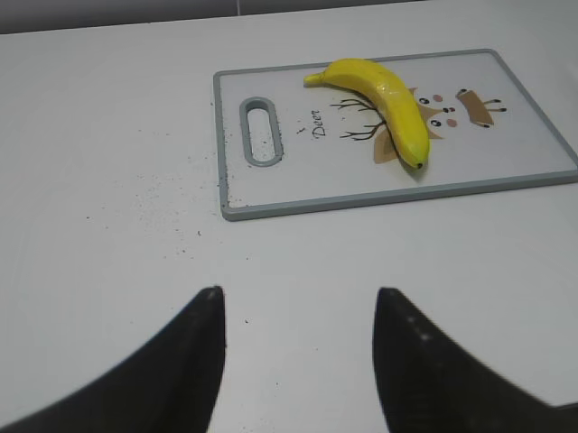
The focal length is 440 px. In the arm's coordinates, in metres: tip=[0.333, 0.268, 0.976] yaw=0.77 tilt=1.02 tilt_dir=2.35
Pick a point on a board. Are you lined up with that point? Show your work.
Board: at (270, 194)
Going straight down, the gripper lands: below the image
Error right in the image: about -0.027 m
Error up in the image: about 0.225 m
Image right, in the arm's axes = (cos(yaw), sin(yaw)) = (cos(0.77), sin(0.77)) = (0.718, 0.696)
Image up, in the arm's axes = (-sin(yaw), cos(yaw)) = (-0.696, 0.718)
Move = error right * image right + error up * image up = -0.027 * (0.718, 0.696) + 0.225 * (-0.696, 0.718) = (-0.176, 0.143) m
New position = tip + move = (0.333, 0.268) + (-0.176, 0.143) = (0.157, 0.411) m
Distance to move = sqrt((-0.176)^2 + 0.143^2) = 0.227 m
Lined up (within 0.02 m)? 0.227 >= 0.02, so no
